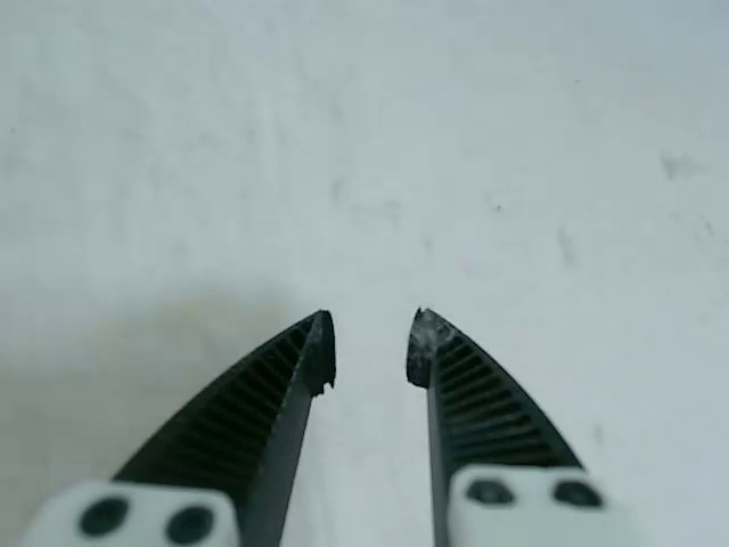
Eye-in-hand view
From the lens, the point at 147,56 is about 170 millimeters away.
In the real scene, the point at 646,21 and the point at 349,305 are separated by 221 millimeters, point to point.
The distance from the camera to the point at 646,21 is 263 millimeters.
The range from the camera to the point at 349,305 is 176 millimeters.
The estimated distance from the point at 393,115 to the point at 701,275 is 163 millimeters.
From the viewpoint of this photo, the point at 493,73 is 221 millimeters away.
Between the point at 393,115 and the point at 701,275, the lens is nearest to the point at 393,115.
